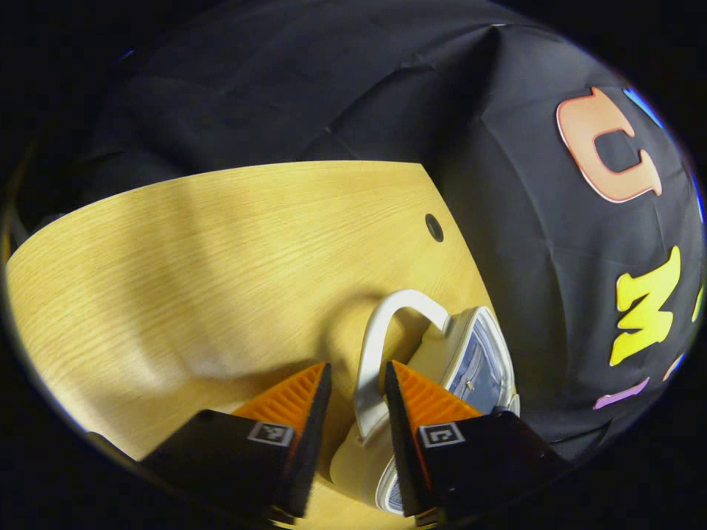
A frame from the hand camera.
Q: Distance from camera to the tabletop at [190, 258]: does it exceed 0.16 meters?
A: no
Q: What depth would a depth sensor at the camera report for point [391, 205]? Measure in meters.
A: It's 0.274 meters away.
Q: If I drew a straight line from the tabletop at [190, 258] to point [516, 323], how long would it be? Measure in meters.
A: Around 0.631 meters, point to point.
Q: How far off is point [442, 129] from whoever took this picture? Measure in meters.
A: Depth: 0.377 meters.
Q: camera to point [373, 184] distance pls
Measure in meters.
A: 0.261 meters.
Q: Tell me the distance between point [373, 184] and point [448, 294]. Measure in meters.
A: About 0.200 meters.
